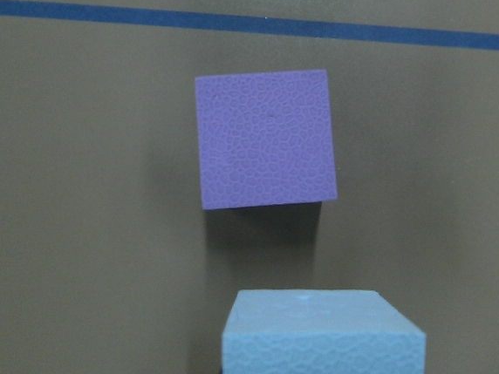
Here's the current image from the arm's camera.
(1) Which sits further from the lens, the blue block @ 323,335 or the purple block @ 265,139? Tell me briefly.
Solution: It's the purple block.
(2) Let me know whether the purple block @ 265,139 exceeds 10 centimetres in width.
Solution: no
